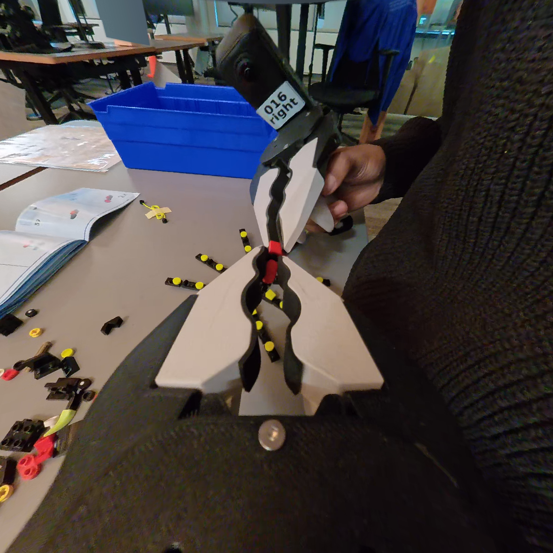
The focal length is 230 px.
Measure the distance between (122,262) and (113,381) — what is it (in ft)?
0.841

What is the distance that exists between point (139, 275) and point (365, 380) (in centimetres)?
26.9

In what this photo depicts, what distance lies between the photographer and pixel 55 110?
2.485 metres

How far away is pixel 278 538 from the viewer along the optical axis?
0.038 m

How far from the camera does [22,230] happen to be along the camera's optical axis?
0.989 feet

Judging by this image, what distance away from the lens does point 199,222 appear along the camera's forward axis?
334 millimetres

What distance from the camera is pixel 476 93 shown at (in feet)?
0.363

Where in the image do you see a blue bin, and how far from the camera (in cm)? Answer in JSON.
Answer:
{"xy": [179, 131], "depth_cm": 37.7}

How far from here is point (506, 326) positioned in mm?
101

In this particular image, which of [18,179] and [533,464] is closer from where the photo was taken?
[533,464]

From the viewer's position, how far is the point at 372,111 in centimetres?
208.9

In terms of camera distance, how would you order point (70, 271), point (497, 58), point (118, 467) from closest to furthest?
point (118, 467), point (497, 58), point (70, 271)

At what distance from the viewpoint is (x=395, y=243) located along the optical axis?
0.185 metres

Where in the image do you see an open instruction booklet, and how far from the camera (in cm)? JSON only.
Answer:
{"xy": [45, 239], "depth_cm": 27.4}

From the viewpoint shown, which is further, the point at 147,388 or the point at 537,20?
the point at 537,20

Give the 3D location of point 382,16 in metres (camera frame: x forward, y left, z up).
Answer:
(1.700, -0.780, 1.902)

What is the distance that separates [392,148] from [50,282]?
39.9 centimetres

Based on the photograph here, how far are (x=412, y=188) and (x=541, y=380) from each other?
0.548ft

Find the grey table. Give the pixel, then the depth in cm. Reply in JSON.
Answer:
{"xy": [149, 239], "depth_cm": 30.5}

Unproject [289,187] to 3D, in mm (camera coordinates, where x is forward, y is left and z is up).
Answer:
(174, -10, 67)
